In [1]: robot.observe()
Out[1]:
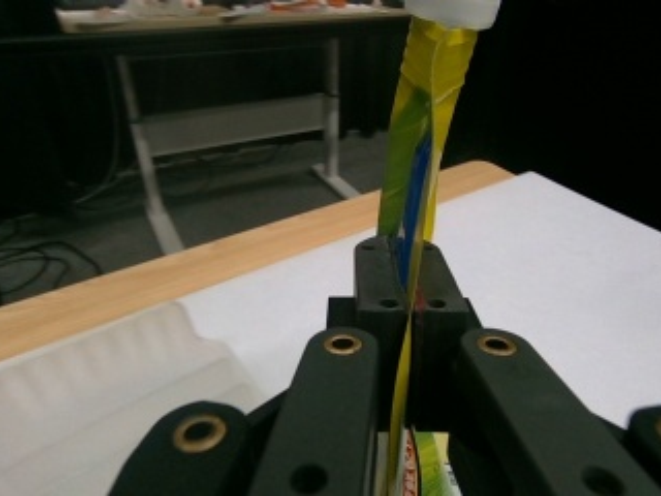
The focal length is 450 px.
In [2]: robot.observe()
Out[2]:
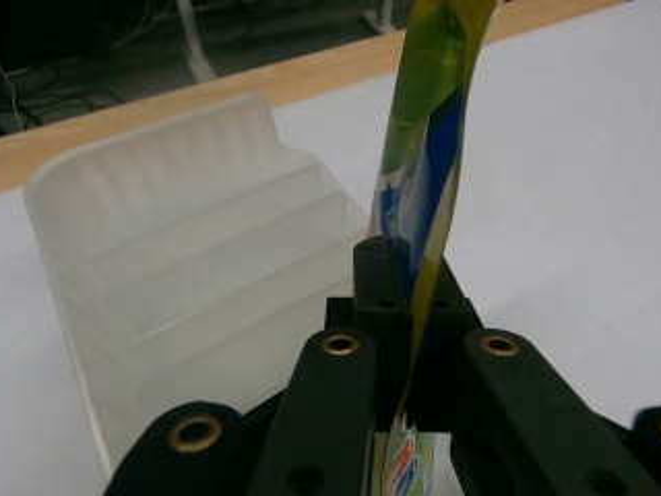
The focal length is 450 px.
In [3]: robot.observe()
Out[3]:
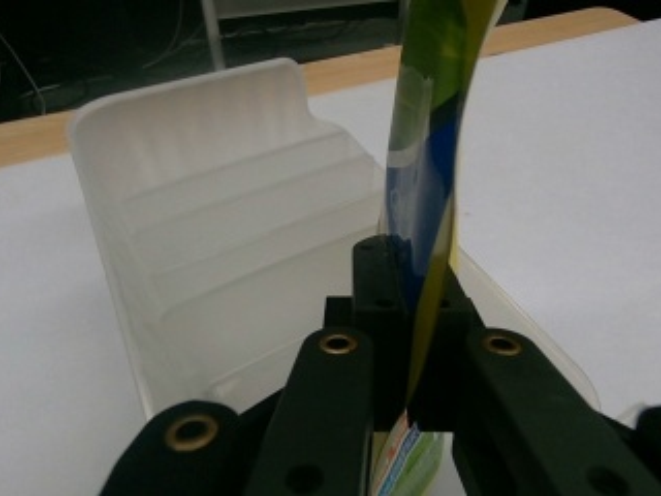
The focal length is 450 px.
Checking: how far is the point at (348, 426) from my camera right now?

56 mm

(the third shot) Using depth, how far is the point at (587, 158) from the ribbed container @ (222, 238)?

292 mm

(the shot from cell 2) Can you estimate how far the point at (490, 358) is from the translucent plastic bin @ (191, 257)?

174 mm

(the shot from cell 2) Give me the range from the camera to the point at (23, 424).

230 mm

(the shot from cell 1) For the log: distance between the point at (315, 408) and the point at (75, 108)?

1761 mm

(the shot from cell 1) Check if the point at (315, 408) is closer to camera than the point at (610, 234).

yes

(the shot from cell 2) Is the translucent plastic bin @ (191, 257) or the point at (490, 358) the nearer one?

the point at (490, 358)

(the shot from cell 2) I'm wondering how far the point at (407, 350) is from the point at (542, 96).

392 mm

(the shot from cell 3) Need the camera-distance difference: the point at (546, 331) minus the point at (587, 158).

-103 mm

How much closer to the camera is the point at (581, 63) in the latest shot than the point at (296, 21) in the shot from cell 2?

1295 mm

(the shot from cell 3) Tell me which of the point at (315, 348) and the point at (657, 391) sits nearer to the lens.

the point at (315, 348)

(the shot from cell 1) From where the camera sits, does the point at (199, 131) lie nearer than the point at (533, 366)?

no

